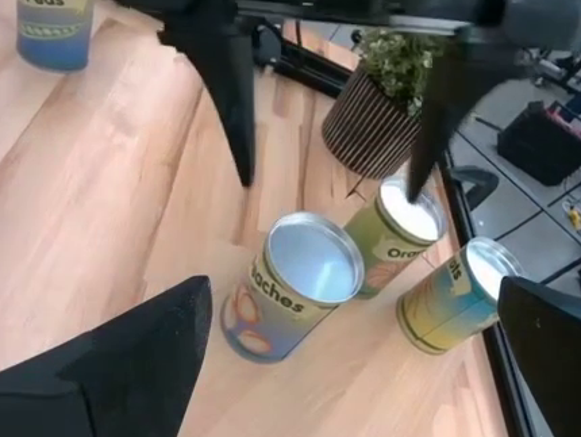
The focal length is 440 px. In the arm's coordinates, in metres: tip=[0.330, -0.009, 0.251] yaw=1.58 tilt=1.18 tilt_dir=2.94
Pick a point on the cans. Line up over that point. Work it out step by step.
Cans: pixel (299, 282)
Where the gripper would land: below the picture
Error right in the picture ~ 0.037 m
Error up in the picture ~ 0.092 m
Picture right, in the arm's axes = (cos(yaw), sin(yaw)) = (cos(1.58), sin(1.58)) = (-0.009, 1.000)
Picture up, in the arm's axes = (-sin(yaw), cos(yaw)) = (-1.000, -0.009)
Move = error right * picture right + error up * picture up = 0.037 * (-0.009, 1.000) + 0.092 * (-1.000, -0.009) = (-0.092, 0.036) m
New position = tip + move = (0.330, -0.009) + (-0.092, 0.036) = (0.238, 0.027) m
Distance to move = sqrt((-0.092)**2 + 0.036**2) = 0.099 m
Lined up already (within 0.02 m)? 0.099 >= 0.02, so no
